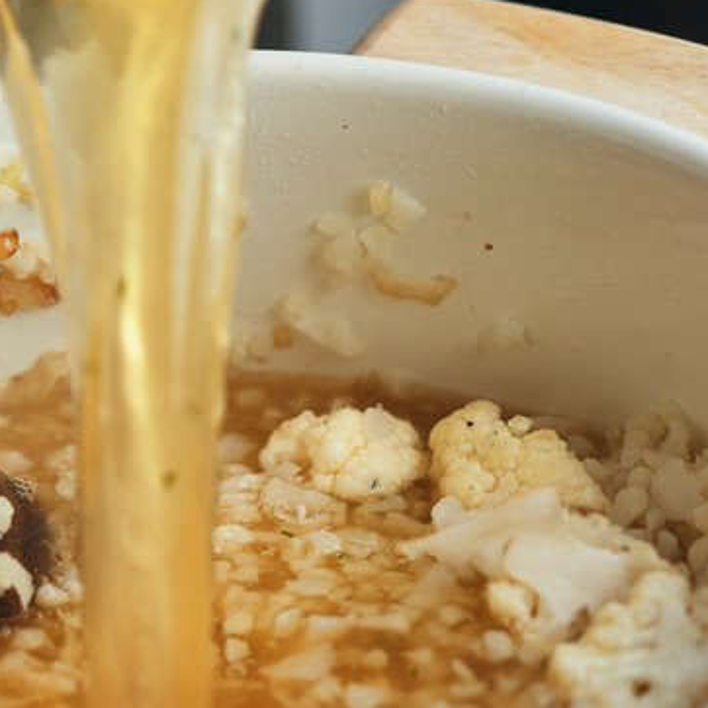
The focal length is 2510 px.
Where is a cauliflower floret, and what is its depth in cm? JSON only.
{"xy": [538, 560], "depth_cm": 39.1}
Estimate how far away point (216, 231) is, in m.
0.371
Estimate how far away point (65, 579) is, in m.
0.414
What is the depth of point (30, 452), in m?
0.446
